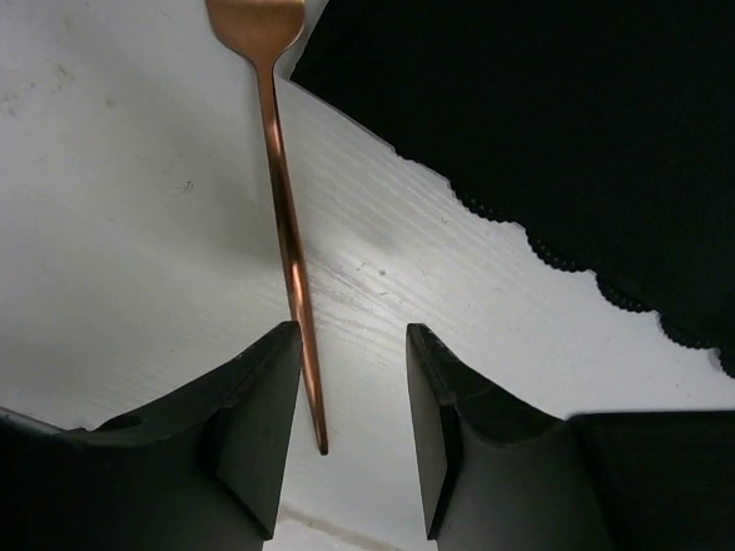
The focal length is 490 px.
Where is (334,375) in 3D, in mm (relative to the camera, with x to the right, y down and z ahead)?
(-13, 39, 194)

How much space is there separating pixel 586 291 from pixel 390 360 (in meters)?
0.08

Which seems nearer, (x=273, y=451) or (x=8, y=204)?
(x=273, y=451)

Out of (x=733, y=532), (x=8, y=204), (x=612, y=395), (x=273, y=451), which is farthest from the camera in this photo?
(x=612, y=395)

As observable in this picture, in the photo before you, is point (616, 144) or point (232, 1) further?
point (616, 144)

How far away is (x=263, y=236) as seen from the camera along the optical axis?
0.17 metres

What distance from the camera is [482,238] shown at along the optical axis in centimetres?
17.3

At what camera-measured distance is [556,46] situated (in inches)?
5.59

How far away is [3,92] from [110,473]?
136mm

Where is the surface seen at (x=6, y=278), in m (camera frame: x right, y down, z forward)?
(-0.119, 0.001, 0.163)

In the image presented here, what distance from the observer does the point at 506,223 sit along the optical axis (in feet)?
0.56

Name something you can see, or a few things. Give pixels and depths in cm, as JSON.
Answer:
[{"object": "fork", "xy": [282, 198], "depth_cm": 15.7}]

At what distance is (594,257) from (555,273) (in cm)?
1.5

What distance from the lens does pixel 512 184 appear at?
161 millimetres

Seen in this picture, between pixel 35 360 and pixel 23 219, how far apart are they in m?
0.06

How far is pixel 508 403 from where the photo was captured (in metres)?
0.09

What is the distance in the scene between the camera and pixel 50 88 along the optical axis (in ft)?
0.46

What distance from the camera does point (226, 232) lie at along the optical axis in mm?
163
